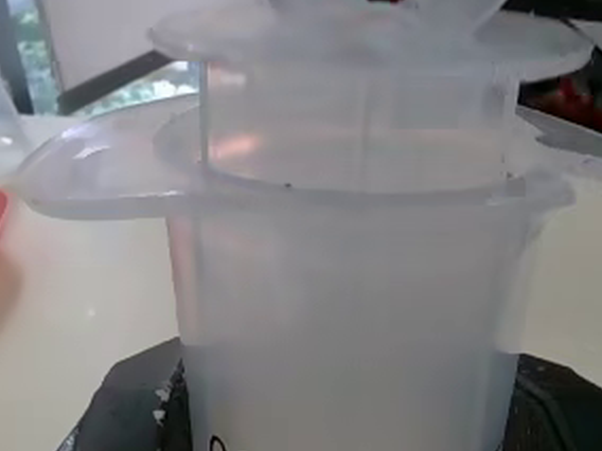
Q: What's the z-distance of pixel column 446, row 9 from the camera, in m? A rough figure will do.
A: 0.07 metres
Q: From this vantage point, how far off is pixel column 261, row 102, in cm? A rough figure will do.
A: 7 centimetres
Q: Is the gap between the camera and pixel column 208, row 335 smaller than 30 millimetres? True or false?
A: False
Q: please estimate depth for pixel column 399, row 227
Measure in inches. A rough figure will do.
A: 3 inches
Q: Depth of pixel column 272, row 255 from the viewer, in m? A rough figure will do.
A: 0.07 metres
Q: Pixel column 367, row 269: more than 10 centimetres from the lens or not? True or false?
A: False
